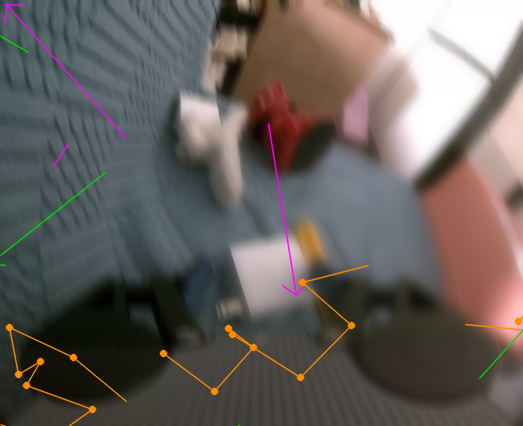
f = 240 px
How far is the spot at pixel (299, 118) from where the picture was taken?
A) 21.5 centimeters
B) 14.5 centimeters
A
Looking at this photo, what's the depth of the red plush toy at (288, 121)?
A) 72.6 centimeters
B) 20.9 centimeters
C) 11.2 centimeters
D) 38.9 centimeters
B
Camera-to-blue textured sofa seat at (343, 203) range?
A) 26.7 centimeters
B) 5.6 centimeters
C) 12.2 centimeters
A
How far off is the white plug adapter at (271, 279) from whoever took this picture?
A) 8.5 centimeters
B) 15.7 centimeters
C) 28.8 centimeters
B
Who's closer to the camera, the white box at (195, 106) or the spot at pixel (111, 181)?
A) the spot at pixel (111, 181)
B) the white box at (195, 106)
A
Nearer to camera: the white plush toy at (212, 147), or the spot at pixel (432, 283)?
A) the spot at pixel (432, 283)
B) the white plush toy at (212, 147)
B
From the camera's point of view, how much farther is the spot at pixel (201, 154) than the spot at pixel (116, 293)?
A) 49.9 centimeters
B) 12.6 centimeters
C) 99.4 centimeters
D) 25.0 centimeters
B
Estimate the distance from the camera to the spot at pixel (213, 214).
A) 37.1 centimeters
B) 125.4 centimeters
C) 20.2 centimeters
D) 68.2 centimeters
C
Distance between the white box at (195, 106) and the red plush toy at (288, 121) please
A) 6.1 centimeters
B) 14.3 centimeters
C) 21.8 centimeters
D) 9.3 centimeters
D
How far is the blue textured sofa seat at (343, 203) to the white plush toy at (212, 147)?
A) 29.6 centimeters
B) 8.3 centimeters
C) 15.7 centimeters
C
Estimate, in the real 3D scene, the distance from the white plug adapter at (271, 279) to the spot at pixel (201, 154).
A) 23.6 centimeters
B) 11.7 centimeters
B
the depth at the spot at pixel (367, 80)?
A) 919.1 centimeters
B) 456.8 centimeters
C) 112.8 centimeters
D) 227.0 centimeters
C
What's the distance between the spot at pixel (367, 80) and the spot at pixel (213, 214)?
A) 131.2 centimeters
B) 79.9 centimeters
A
